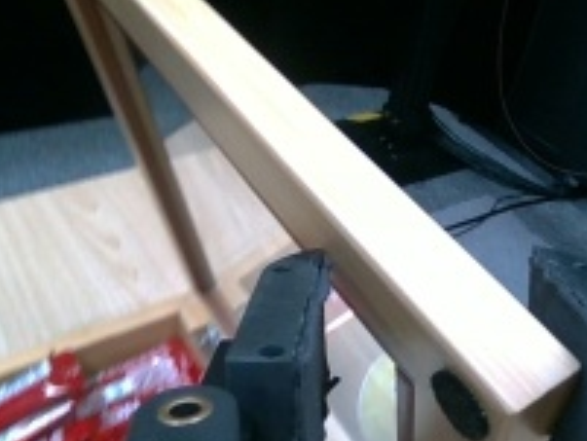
Could you work out the distance between the spot at pixel (127,331) and the spot at pixel (80,62)?
A) 1.17m
B) 2.46m
Answer: A
How far does the spot at pixel (497,179) lie from the point of view of this shot?
A) 0.76m
B) 0.51m
C) 1.14m
D) 1.72m
Answer: D
Give me the depth of the spot at pixel (538,124).
A) 0.97m
B) 2.71m
C) 1.62m
Answer: C
In this picture, how far from the camera is the spot at pixel (94,439)?
A) 0.31m
B) 2.85m
C) 0.65m
D) 1.36m
Answer: A
